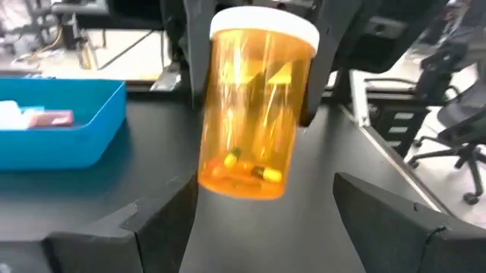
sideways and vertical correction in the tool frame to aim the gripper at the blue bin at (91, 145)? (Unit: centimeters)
Go 21.7 cm to the left and 6.5 cm down.
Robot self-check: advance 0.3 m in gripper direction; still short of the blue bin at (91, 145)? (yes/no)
No
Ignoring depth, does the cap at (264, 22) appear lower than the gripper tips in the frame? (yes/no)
No.
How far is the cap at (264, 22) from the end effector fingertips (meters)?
Close to 0.064 m.
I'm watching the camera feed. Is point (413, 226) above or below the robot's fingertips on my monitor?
In the camera image, point (413, 226) is below the robot's fingertips.
